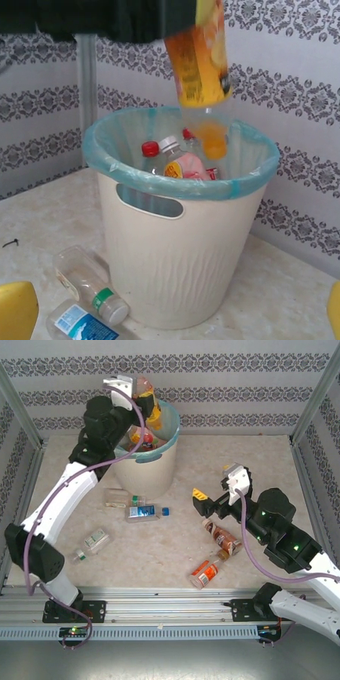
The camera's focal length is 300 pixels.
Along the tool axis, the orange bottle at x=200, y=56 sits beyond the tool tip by twenty-five centimetres.
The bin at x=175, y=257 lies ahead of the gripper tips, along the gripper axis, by twenty-four centimetres.
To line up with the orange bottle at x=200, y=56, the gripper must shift right.
